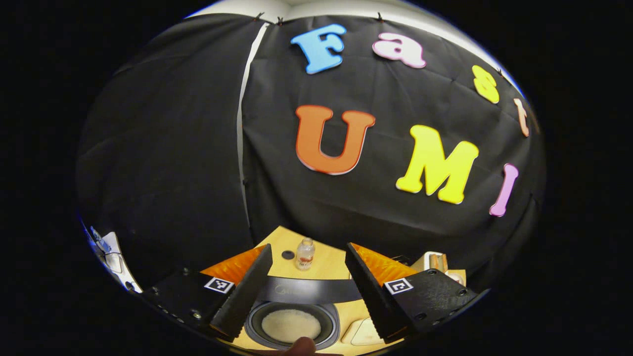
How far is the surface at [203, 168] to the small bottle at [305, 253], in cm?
60

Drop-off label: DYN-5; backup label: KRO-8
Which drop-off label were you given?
DYN-5

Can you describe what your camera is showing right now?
A fisheye view shows my two gripper jaws with orange inner parts reaching over a table with a small clear bottle and a dark-rimmed round object, in front of a black cloth carrying colourful letters that spell 'Fast UMI'.

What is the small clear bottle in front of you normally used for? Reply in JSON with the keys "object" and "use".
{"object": "small clear bottle", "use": "holding liquid or other small contents"}

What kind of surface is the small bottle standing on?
A light wood-coloured tabletop

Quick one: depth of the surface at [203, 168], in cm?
60

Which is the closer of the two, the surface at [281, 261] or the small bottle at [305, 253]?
small bottle at [305, 253]

